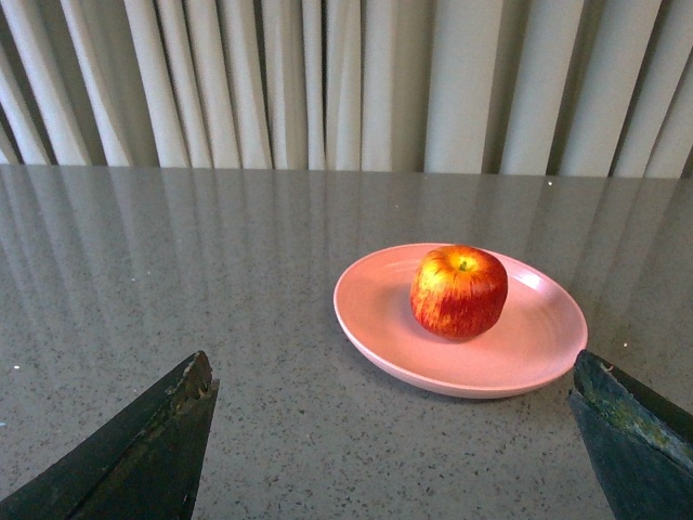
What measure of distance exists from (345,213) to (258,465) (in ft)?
1.25

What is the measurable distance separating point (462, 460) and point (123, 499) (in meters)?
0.22

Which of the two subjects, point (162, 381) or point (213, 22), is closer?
point (162, 381)

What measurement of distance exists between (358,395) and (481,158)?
561mm

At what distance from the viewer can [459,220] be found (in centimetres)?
56.3

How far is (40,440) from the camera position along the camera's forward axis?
0.26 m

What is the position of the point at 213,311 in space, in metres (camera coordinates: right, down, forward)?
(-0.115, 0.039, 0.375)

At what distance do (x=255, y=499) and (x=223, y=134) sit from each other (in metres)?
0.60

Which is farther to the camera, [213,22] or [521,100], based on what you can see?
[521,100]

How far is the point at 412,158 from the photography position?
750 millimetres

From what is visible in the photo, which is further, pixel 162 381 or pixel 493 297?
pixel 493 297

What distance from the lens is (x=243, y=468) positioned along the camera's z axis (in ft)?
0.79

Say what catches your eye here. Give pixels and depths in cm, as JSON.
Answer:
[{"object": "plate", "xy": [379, 326], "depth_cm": 35.5}]

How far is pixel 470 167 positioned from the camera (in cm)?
73.2

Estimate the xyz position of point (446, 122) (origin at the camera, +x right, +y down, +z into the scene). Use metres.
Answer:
(0.162, -0.232, 0.695)

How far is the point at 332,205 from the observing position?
1.969 feet

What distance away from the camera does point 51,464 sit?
0.795ft

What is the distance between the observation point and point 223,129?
69.8cm
